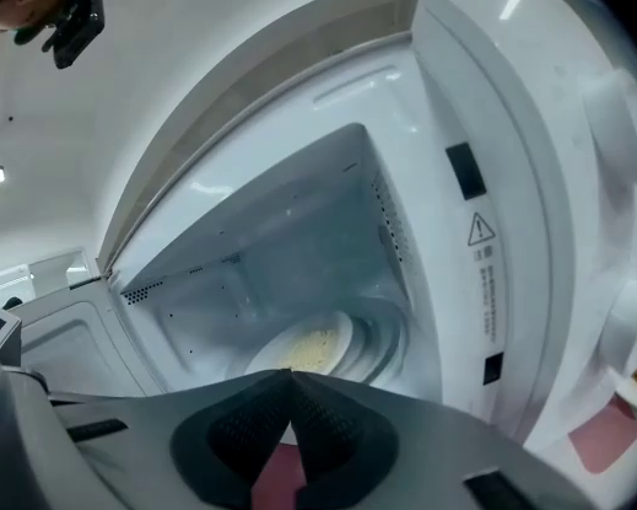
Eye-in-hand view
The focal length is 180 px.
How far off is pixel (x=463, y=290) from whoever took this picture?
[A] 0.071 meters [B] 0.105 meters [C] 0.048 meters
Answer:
[A] 0.071 meters
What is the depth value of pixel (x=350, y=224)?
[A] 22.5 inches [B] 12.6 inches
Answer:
[B] 12.6 inches
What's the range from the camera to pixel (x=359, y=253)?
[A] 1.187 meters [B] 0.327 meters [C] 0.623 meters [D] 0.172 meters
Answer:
[B] 0.327 meters
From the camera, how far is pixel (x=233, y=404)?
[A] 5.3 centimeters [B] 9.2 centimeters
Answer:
[A] 5.3 centimeters
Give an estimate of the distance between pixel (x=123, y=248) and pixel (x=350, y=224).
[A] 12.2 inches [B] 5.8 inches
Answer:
[A] 12.2 inches
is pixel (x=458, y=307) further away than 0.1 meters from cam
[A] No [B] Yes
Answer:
[A] No
